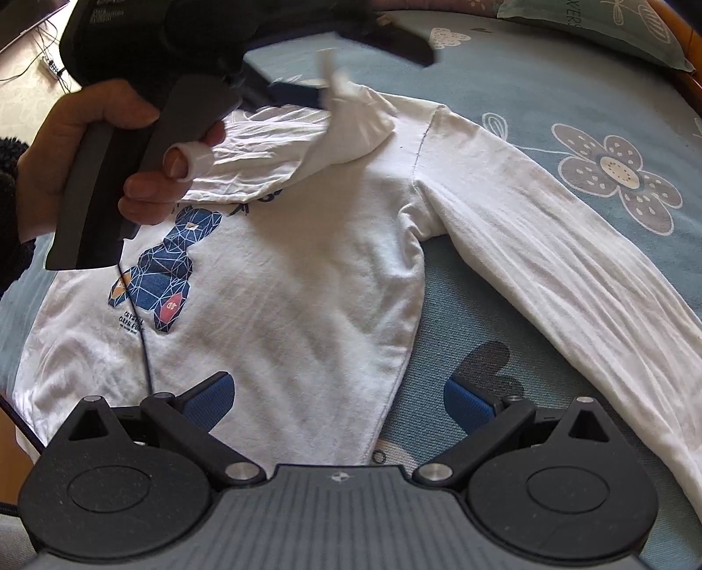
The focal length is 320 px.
Input: Is the camera more than 2.5 centimetres away from the spot at pixel column 401, row 522? Write 1 for yes and 0 for no.
Output: 1
Input: the depth at the blue floral bedsheet near column 549, row 79? Round it.
Output: 30 centimetres
Input: Length of the straight line joining the blue floral bedsheet near column 549, row 79 and the spot at pixel column 373, row 368? Round it.
Output: 44 centimetres
Input: Which object, the spot at pixel column 201, row 268 or the spot at pixel column 442, row 437, has more distance to the camera?
Output: the spot at pixel column 201, row 268
Input: Who is nearer to the camera, the spot at pixel column 297, row 294 or the spot at pixel column 373, row 368?
Output: the spot at pixel column 373, row 368
Input: Distance between the spot at pixel column 201, row 268 and the spot at pixel column 442, row 437 please
Round it.
Output: 21 centimetres
